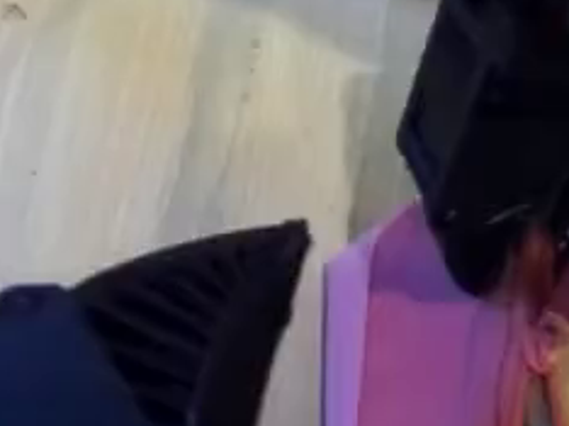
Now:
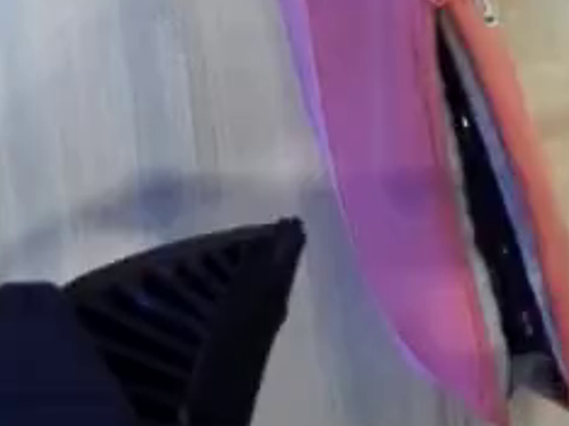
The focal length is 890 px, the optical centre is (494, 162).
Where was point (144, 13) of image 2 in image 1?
hidden
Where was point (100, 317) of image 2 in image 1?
on the gripper
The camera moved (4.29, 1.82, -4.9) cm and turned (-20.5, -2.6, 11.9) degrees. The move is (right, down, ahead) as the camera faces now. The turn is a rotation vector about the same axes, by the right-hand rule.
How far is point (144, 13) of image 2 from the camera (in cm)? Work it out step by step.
Same point in image 1: hidden, so can't triangulate
Depth ≈ 36.3 cm
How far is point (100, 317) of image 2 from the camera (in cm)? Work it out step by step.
Same point in image 1: it moves with the camera, so can't triangulate
Depth ≈ 14.6 cm
